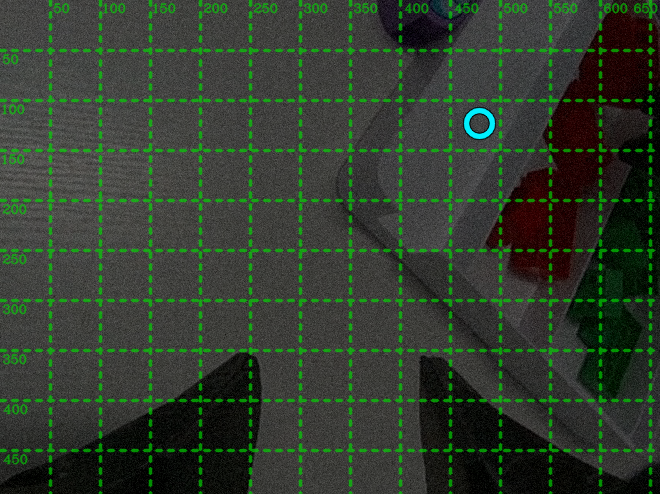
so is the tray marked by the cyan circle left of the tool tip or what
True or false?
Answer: false
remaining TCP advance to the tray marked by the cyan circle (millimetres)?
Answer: 242
